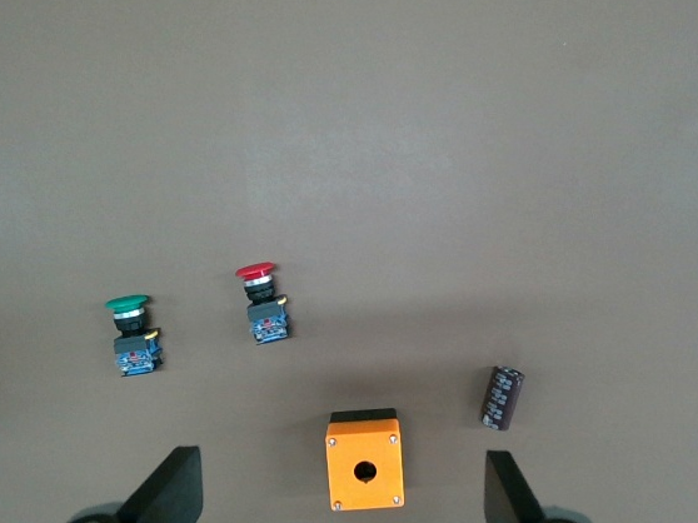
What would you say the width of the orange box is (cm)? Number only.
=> 7.2
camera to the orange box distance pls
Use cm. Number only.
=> 46.9
